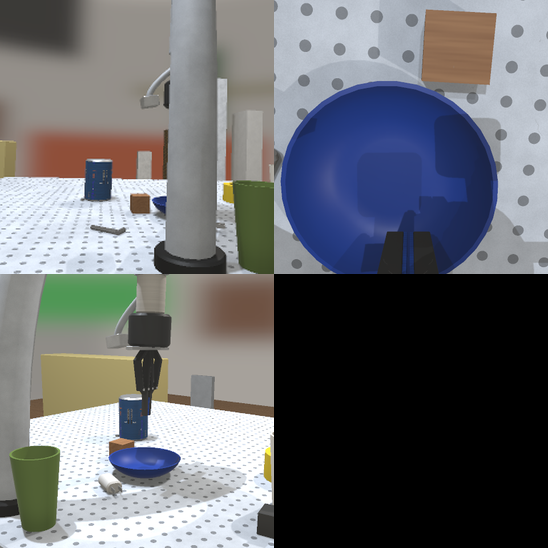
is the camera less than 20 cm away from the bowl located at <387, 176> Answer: nope
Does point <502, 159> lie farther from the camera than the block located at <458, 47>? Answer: yep
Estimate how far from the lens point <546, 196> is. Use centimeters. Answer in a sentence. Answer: I'd say 24.6 cm.
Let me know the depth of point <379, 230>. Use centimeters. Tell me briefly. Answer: 24.8 cm or so.
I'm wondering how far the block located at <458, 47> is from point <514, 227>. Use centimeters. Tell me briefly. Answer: Estimated: 14.2 cm.
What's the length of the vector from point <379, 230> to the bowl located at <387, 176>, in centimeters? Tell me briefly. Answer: 4.1 cm
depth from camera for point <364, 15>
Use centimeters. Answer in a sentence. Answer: That's 22.5 cm.
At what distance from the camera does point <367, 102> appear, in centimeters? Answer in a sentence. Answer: The depth is 22.0 cm.
